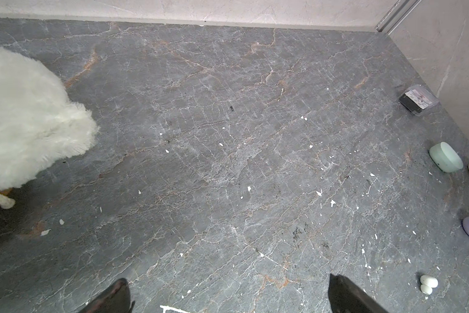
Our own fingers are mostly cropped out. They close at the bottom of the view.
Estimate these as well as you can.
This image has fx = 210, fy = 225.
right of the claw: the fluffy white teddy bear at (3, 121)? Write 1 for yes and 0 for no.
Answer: 0
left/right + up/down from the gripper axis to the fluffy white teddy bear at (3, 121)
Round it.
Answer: 16 centimeters to the left, then 5 centimeters up.
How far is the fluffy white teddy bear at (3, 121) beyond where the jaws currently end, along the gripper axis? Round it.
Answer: About 9 centimeters.
